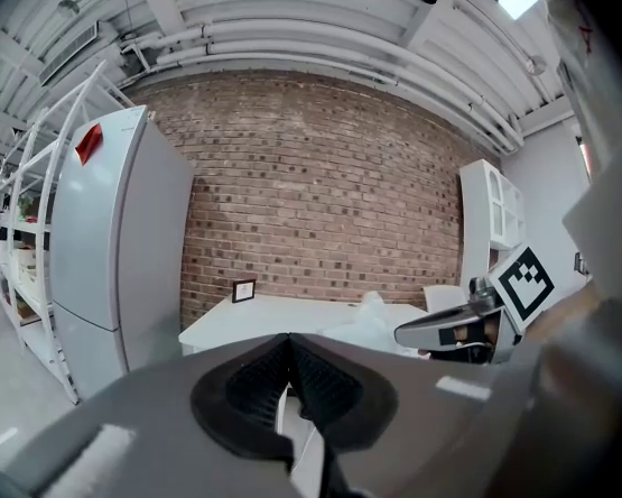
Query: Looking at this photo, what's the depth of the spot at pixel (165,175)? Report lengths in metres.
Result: 0.585 metres
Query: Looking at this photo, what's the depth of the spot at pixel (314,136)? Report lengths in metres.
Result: 1.067 metres
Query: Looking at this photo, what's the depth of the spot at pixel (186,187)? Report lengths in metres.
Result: 0.798 metres
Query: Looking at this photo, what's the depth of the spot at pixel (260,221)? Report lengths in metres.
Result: 0.997 metres
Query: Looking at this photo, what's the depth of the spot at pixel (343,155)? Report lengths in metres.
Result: 1.103 metres
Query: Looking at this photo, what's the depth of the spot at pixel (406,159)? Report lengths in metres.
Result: 1.207 metres
